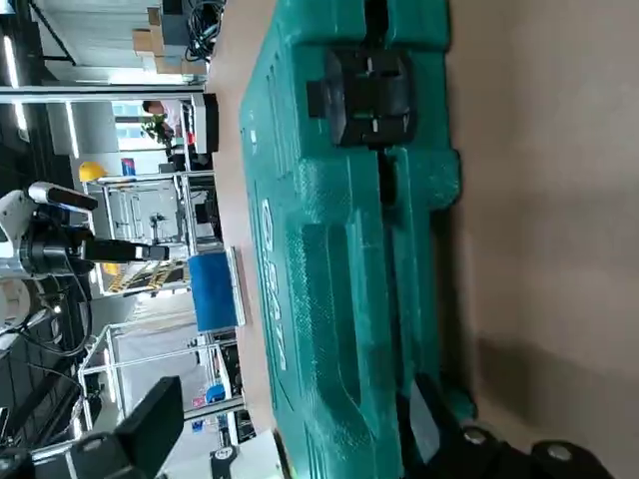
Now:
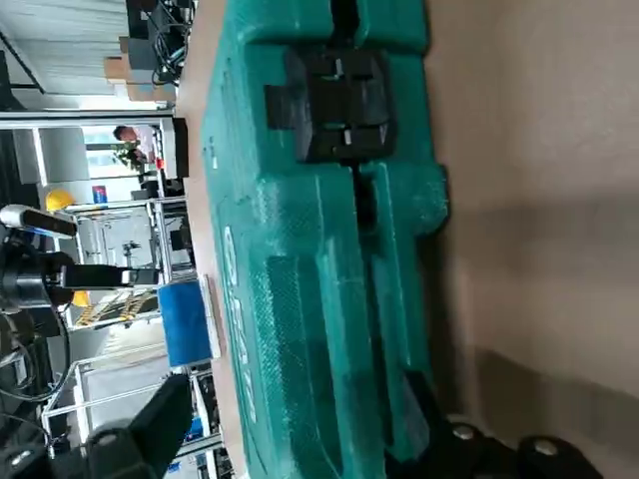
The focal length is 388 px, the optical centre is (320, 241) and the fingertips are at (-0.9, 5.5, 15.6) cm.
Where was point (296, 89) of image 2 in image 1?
[333, 84]
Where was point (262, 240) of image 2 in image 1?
[300, 211]
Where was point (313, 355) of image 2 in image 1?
[338, 309]
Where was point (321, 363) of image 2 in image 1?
[345, 315]
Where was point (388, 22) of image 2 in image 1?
[414, 26]
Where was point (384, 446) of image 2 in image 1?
[396, 388]
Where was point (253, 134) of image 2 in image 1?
[296, 121]
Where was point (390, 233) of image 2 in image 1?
[408, 207]
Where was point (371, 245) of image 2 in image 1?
[392, 217]
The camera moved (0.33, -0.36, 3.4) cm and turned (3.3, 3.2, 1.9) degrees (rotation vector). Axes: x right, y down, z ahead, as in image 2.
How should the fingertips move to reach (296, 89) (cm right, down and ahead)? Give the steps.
Match in image 1: (333, 84)
Lens distortion: small
With the camera's turn undone = (333, 84) rotated by (-3.3, -3.2, -1.9) degrees = (307, 109)
Disparity in y = 109 - 89 = 20 px
Pixels from centre = 109 - 241 = -132 px
Depth = (focal length * move down - pixels from centre * move ahead) / disparity = (388 * (-0.36) - (-132) * 3.4) / 20 = (-139.68 - (-448.8)) / 20 = 309.12 / 20 = 15.5 cm
Right of the camera = (x - centre x) * depth / focal length = (296 - 320) * 15.5 / 388 = -1.0 cm
Down from the camera = (y - centre y) * depth / focal length = (89 - 241) * 15.5 / 388 = -6.1 cm
Offset = (right, down, depth) - fingertips = (-1.0, -6.1, 15.5) - (-0.9, 5.5, 15.6) = (-0.1, -11.6, -0.1) cm
Would closing now pinch that exact spot? no
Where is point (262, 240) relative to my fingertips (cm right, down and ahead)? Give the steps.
Match in image 1: (300, 211)
Lens distortion: small
With the camera's turn undone = (300, 211) rotated by (-3.3, -3.2, -1.9) degrees = (278, 234)
Disparity in x = 278 - 262 = 16 px
Pixels from centre = 278 - 320 = -42 px
Depth = (focal length * move right - pixels from centre * move ahead) / disparity = (388 * 0.33 - (-42) * 3.4) / 16 = (128.04 - (-142.8)) / 16 = 270.84 / 16 = 16.9 cm
Right of the camera = (x - centre x) * depth / focal length = (262 - 320) * 16.9 / 388 = -2.5 cm
Down from the camera = (y - centre y) * depth / focal length = (240 - 241) * 16.9 / 388 = 0.0 cm
Offset = (right, down, depth) - fingertips = (-2.5, 0.0, 16.9) - (-0.9, 5.5, 15.6) = (-1.6, -5.5, 1.3) cm
Would closing now pinch that exact spot? no
